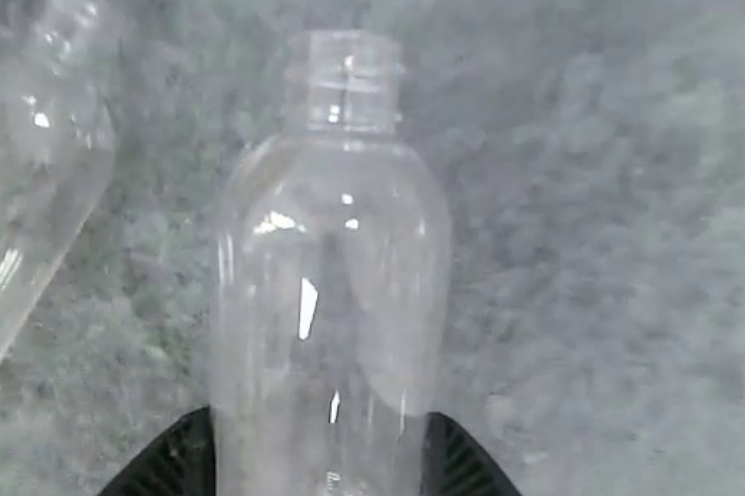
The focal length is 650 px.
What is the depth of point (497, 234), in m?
0.173
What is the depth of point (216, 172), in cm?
16.0
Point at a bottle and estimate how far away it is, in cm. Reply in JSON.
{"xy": [335, 231], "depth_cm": 14.8}
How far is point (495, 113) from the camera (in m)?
0.166
